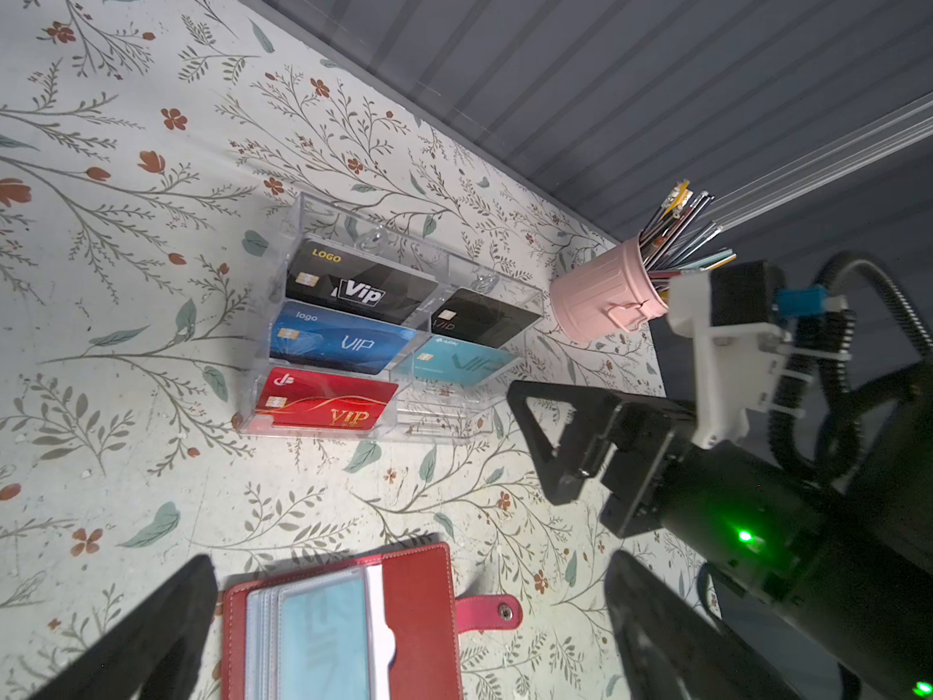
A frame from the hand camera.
If the light-blue credit card at (449, 360) tows the pink pencil cup at (604, 297) behind it, which way is the pair heading in the image, right or left?
[1] right
[2] left

2

Would the light-blue credit card at (449, 360) need a longer hook than the pink pencil cup at (604, 297) to pull it in to the camera?
[1] yes
[2] no

2

If a pointer landed on the pink pencil cup at (604, 297) when it was meant for the light-blue credit card at (449, 360), which direction would correct it, right or left?
[1] right
[2] left

2

